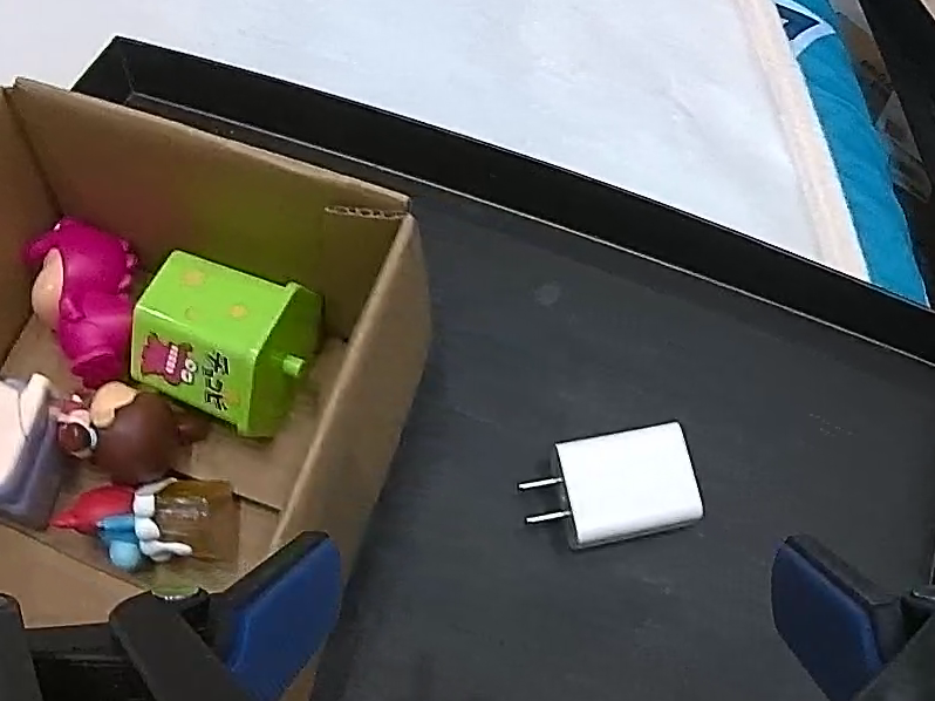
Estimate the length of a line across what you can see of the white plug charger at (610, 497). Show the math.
Physical span ~ 3.9 cm
Edges: (598, 435), (620, 543)
Span in the image = sqrt((620 - 598)**2 + (543 - 435)**2) = 110 px
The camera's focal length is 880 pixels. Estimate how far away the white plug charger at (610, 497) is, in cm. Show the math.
Depth = focal length * physical span / span in the image = 880 * 3.9 / 110 = 31.2 cm
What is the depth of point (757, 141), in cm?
41.0
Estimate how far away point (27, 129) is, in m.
0.26
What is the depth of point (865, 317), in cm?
36.1
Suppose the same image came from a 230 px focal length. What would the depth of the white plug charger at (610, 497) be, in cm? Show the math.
Depth = focal length * physical span / span in the image = 230 * 3.9 / 110 = 8.2 cm
